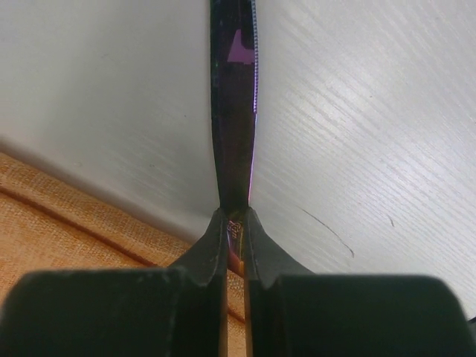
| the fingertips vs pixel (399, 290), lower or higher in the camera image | higher |
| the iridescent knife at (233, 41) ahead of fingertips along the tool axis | 3.7 centimetres |
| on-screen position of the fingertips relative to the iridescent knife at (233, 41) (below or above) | below |
